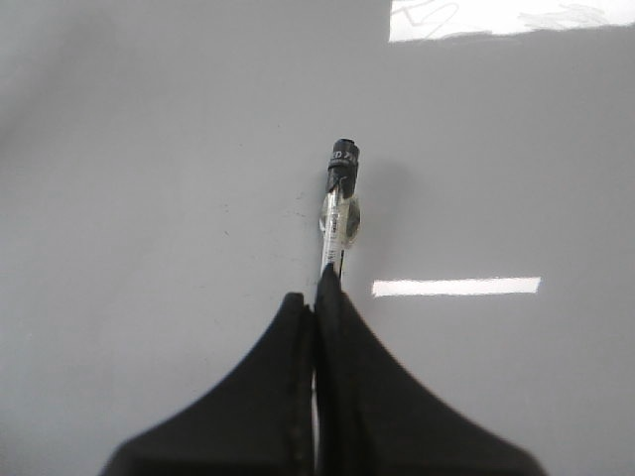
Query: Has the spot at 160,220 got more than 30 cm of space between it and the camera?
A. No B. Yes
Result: B.
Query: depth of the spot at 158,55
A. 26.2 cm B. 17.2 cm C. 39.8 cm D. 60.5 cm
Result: C.
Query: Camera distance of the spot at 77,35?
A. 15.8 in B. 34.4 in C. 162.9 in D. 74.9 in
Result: A.
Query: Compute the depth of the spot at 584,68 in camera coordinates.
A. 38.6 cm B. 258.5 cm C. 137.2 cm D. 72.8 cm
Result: A.
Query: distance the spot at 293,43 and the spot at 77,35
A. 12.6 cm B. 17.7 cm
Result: B.
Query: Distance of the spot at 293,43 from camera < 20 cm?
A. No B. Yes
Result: A.
